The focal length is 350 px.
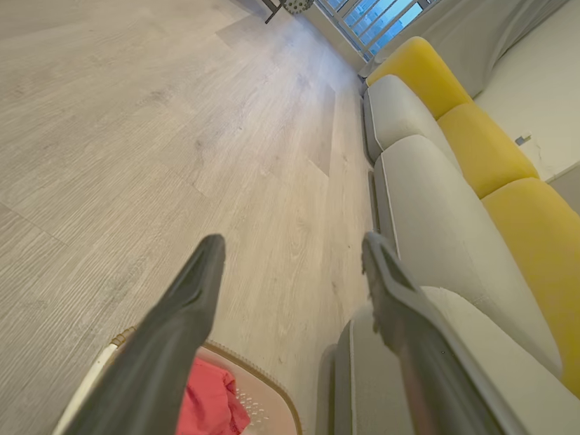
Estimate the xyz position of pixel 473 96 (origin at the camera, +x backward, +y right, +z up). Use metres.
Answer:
(-3.210, 1.781, 1.181)

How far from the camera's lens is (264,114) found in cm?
134.4

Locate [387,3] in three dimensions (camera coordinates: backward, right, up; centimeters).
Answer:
(-333.3, 98.7, 217.8)

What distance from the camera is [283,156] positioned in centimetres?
125.9

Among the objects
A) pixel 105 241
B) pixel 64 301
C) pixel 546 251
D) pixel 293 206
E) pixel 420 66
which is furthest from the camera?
pixel 420 66

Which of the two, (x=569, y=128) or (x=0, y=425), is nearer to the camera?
(x=0, y=425)

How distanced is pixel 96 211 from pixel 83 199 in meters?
0.03

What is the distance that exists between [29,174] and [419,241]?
107.4cm

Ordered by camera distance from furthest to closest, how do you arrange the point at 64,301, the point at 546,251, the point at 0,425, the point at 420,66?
1. the point at 420,66
2. the point at 546,251
3. the point at 64,301
4. the point at 0,425

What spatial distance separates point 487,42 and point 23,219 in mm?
3762

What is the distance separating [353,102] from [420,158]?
4.005 feet

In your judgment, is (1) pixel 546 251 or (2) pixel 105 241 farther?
(1) pixel 546 251

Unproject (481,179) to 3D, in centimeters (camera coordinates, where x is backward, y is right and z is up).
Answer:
(-196.1, 112.4, 22.5)

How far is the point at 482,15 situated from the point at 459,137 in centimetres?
150.8

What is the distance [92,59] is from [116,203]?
1.406ft

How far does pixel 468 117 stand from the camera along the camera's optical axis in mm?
2486

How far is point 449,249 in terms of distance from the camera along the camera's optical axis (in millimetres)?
1059

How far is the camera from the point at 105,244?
60.3cm

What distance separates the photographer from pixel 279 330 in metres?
0.78

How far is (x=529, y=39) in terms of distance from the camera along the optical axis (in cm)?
307.9

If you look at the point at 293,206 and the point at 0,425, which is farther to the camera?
the point at 293,206

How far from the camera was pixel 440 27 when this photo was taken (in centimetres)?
312.2

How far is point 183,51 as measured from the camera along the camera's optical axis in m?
1.17
